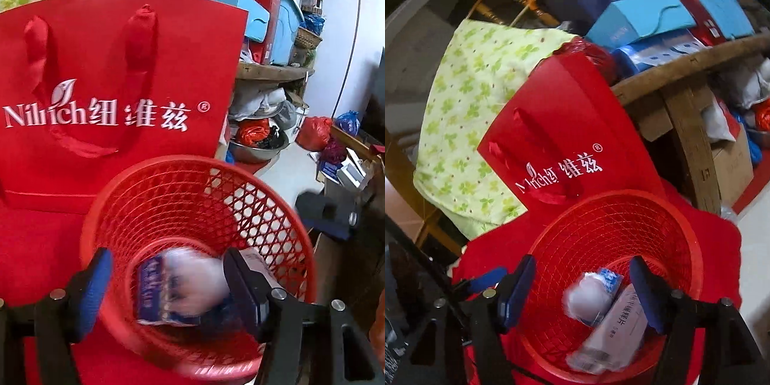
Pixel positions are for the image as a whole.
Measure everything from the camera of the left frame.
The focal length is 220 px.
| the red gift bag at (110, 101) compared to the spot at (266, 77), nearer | the red gift bag at (110, 101) |
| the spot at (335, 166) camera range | 70.8 in |
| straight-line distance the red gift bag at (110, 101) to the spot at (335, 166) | 86.8 in |
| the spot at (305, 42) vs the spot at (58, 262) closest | the spot at (58, 262) |
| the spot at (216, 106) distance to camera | 9.2 in |
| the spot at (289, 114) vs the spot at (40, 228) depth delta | 38.5 in |
